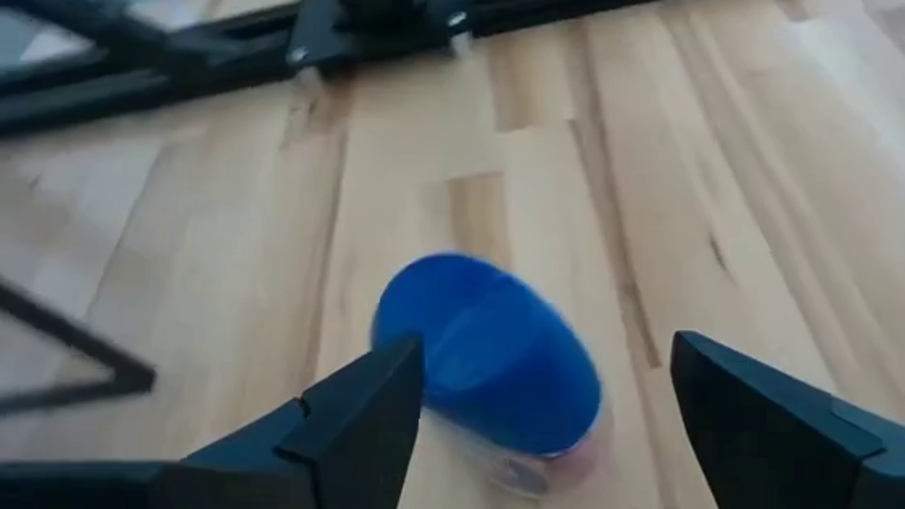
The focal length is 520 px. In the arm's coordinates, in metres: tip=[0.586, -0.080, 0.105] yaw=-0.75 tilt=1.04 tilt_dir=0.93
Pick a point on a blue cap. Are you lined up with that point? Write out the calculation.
Blue cap: pixel (483, 369)
Going straight down, the gripper lands at: (566, 399)
Error right in the picture ≈ -0.018 m
Error up in the picture ≈ 0.002 m
Picture right, in the arm's axes = (cos(yaw), sin(yaw)) = (cos(-0.75), sin(-0.75)) = (0.732, -0.682)
Picture up, in the arm's axes = (-sin(yaw), cos(yaw)) = (0.682, 0.732)
Move = error right * picture right + error up * picture up = -0.018 * (0.732, -0.682) + 0.002 * (0.682, 0.732) = (-0.012, 0.014) m
New position = tip + move = (0.586, -0.080) + (-0.012, 0.014) = (0.574, -0.066) m
Length of the move = sqrt((-0.012)^2 + 0.014^2) = 0.018 m
Lined up (within 0.02 m)? 0.018 < 0.02, so yes
